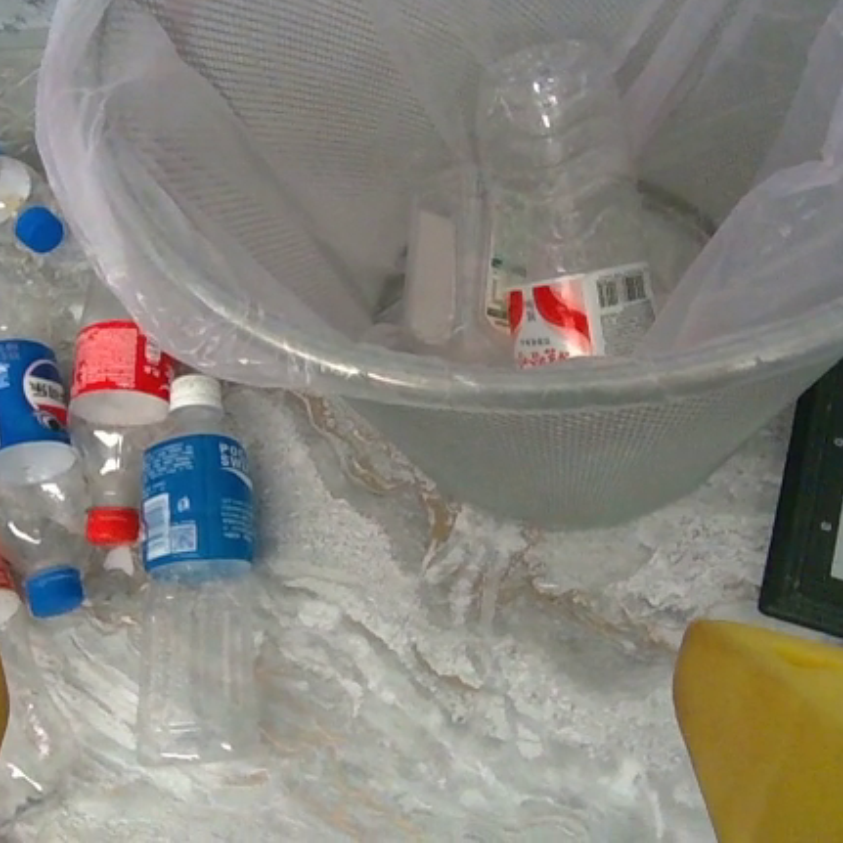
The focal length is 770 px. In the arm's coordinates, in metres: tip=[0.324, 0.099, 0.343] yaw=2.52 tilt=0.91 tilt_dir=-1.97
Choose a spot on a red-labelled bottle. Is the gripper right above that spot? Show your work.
Red-labelled bottle: pixel (566, 306)
Where the gripper would land: (523, 710)
Error right in the image ≈ 0.045 m
Error up in the image ≈ 0.170 m
Image right, in the arm's axes = (cos(yaw), sin(yaw)) = (cos(2.52), sin(2.52)) = (-0.813, 0.582)
Image up, in the arm's axes = (-sin(yaw), cos(yaw)) = (-0.582, -0.813)
Move = error right × image right + error up × image up = 0.045 × (-0.813, 0.582) + 0.170 × (-0.582, -0.813) = (-0.136, -0.112) m
New position = tip + move = (0.324, 0.099) + (-0.136, -0.112) = (0.188, -0.013) m
Length of the move = √((-0.136)² + (-0.112)²) = 0.176 m
Lined up (within 0.02 m)? 0.176 ≥ 0.02, so no
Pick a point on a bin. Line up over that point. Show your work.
Bin: pixel (546, 462)
Where the gripper would land: (523, 710)
Error right in the image ≈ 0.027 m
Error up in the image ≈ 0.065 m
Image right, in the arm's axes = (cos(yaw), sin(yaw)) = (cos(2.52), sin(2.52)) = (-0.813, 0.582)
Image up, in the arm's axes = (-sin(yaw), cos(yaw)) = (-0.582, -0.813)
Move = error right × image right + error up × image up = 0.027 × (-0.813, 0.582) + 0.065 × (-0.582, -0.813) = (-0.060, -0.037) m
New position = tip + move = (0.324, 0.099) + (-0.060, -0.037) = (0.264, 0.062) m
Length of the move = √((-0.060)² + (-0.037)²) = 0.070 m
Already lined up (within 0.02 m)? 0.070 ≥ 0.02, so no
